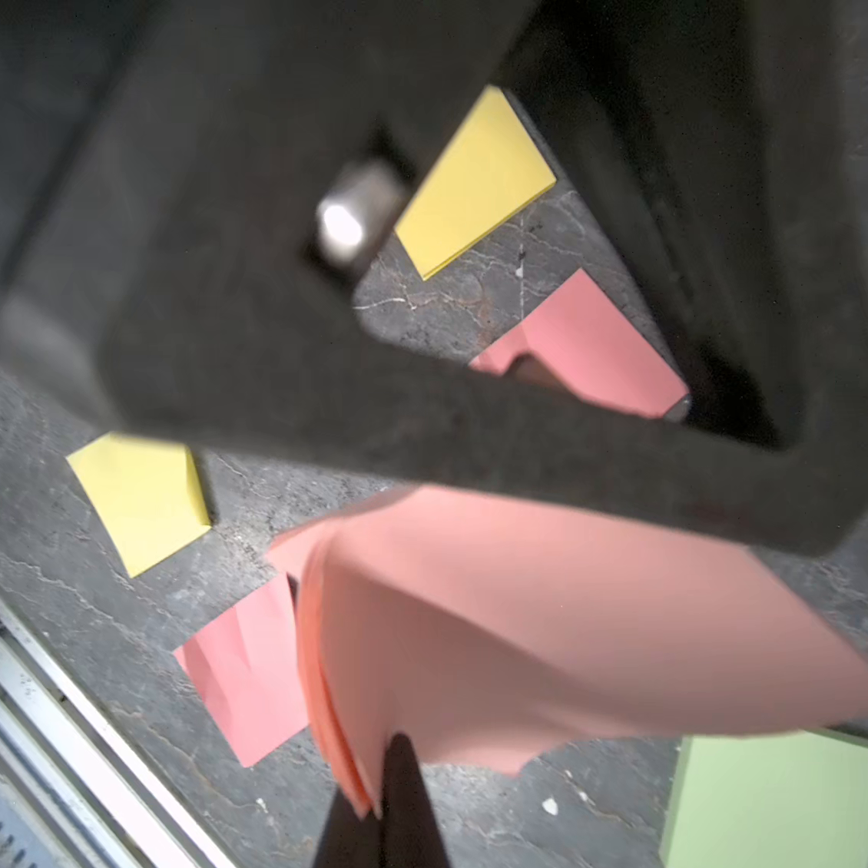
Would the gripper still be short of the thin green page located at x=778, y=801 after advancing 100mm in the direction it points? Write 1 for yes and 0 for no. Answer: 0
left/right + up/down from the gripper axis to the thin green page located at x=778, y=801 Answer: The in-plane displacement from the gripper axis to the thin green page located at x=778, y=801 amounts to 17.6cm right and 14.6cm down.
